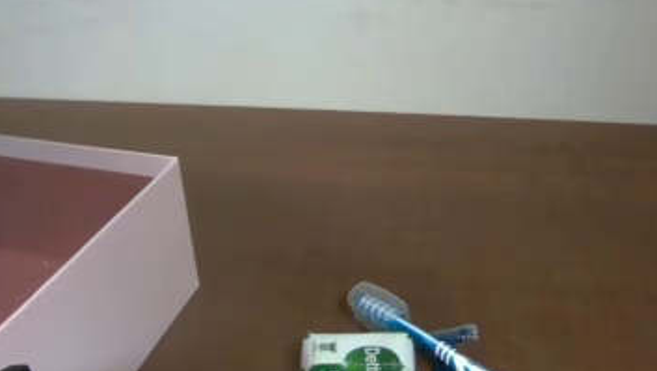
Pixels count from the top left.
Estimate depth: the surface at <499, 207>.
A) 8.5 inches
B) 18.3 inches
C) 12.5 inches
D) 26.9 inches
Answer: B
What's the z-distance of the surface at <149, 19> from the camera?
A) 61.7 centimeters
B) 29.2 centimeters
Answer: A
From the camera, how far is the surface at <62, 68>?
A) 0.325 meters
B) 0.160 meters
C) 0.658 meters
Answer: C
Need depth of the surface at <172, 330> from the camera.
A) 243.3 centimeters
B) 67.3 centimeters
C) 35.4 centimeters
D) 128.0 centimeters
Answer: C
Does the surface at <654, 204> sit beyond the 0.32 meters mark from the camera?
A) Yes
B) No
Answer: A
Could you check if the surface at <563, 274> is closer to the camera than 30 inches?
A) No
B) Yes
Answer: B
